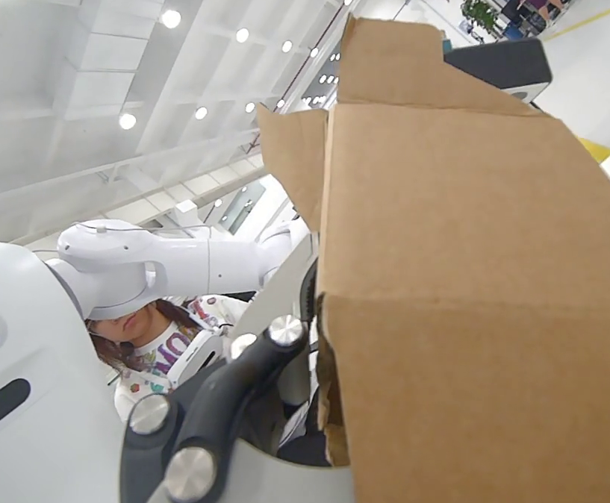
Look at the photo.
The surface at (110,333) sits 898 mm from the camera.
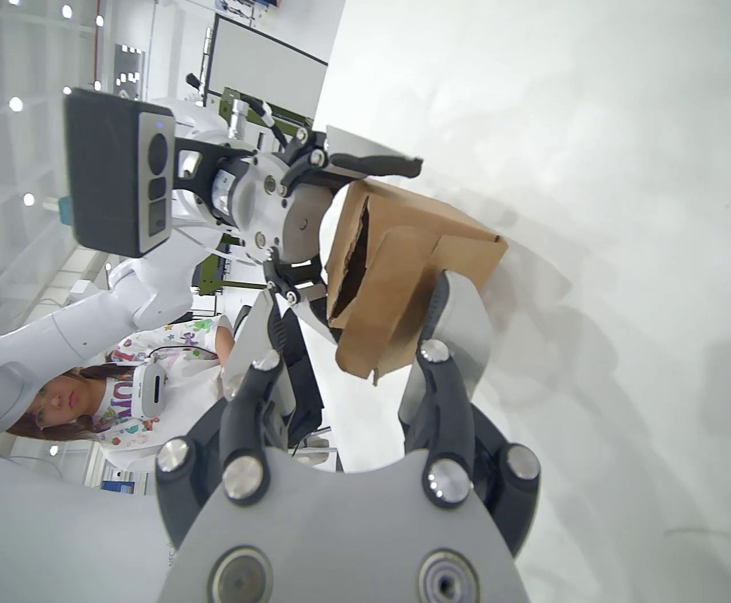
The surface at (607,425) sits 121 mm from the camera.
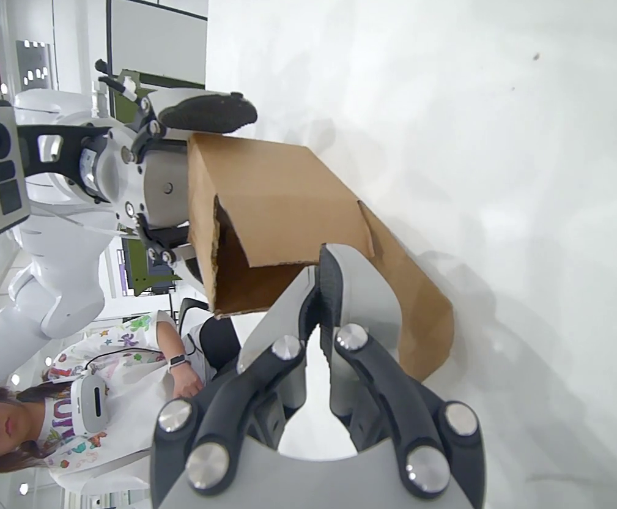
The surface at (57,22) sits 4594 mm from the camera.
